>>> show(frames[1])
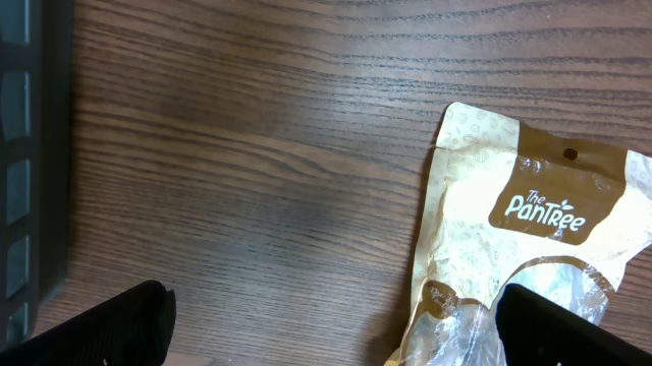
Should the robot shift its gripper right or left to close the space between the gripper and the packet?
Right
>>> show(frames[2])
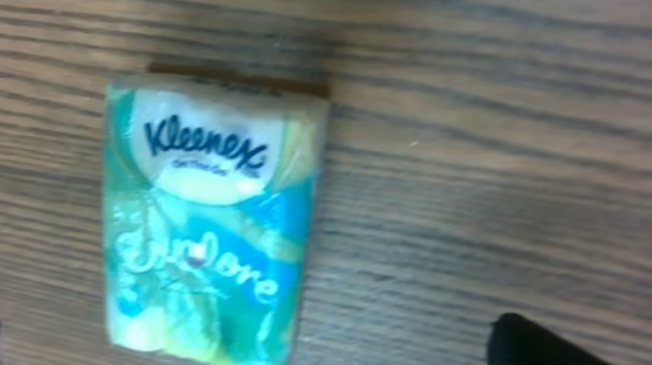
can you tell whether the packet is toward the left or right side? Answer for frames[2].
Left
